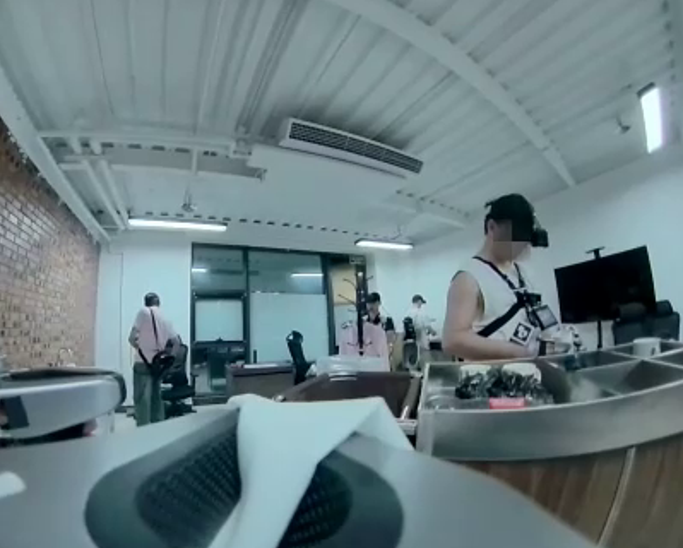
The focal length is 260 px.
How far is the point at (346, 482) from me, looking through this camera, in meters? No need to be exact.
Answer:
That's 0.07 meters.
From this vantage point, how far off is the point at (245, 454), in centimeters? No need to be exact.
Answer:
About 8 centimeters from the camera.
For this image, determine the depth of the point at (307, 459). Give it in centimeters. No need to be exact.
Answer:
Close to 8 centimeters.
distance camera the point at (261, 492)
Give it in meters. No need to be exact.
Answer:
Maybe 0.07 meters.
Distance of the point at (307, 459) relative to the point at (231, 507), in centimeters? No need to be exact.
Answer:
~4 centimeters
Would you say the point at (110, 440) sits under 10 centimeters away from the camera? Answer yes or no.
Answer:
yes
